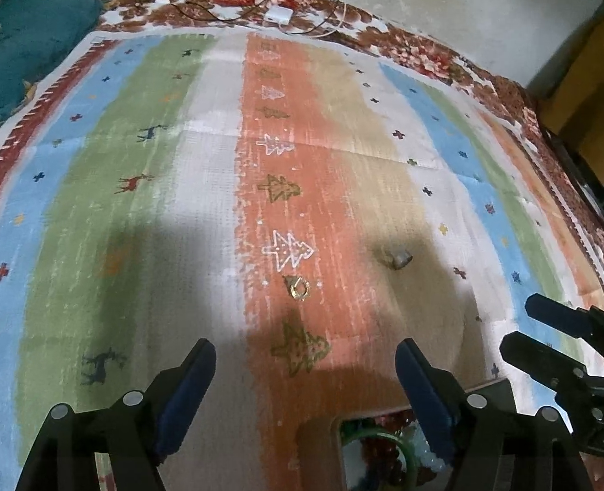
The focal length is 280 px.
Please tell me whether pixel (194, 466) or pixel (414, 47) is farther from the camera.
pixel (414, 47)
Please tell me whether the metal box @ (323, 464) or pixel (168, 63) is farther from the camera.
pixel (168, 63)
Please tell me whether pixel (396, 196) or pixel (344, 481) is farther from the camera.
pixel (396, 196)
